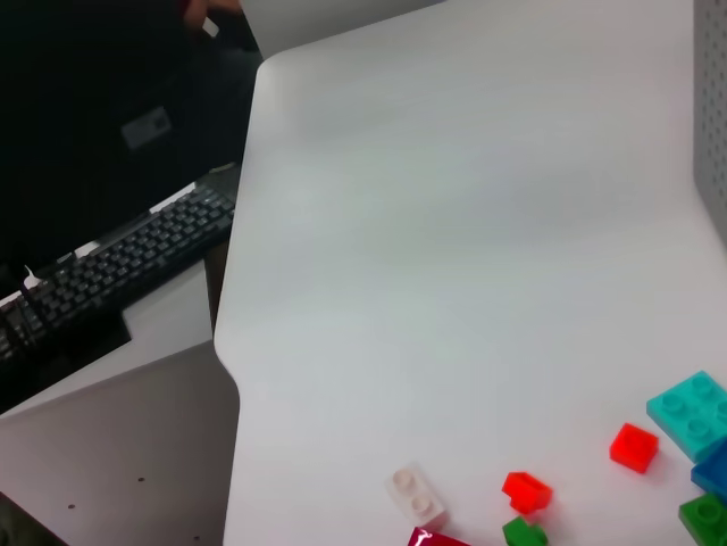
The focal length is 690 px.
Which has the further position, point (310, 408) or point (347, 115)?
point (347, 115)

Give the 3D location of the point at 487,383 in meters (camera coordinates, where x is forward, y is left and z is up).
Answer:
(0.357, -0.061, -0.055)

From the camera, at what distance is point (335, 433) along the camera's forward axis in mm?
363

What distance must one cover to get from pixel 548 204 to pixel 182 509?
693 mm

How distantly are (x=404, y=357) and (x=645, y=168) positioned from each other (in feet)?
0.645

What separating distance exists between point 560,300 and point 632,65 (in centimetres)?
23.7

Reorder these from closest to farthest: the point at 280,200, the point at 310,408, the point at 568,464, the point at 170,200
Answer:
the point at 568,464 < the point at 310,408 < the point at 280,200 < the point at 170,200

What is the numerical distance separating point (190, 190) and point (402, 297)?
0.607 m

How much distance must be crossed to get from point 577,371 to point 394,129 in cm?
28.2

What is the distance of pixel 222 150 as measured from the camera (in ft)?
2.685

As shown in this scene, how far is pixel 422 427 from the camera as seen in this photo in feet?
1.148

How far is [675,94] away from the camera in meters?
0.478

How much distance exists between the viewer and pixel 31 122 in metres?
0.681

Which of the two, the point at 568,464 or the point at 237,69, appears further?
the point at 237,69

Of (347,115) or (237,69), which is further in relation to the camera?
(237,69)

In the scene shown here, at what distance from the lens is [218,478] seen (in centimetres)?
88.4

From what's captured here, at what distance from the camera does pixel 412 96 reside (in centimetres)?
58.4

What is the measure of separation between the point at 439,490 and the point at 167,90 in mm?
567

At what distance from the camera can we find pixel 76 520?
89.5cm

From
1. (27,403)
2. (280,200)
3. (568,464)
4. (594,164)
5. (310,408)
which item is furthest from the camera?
(27,403)

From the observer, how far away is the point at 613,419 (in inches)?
12.68

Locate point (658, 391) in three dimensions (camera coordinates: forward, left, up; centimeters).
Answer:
(32.5, -13.5, -5.3)

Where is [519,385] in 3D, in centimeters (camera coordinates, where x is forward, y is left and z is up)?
(35.0, -7.6, -5.4)
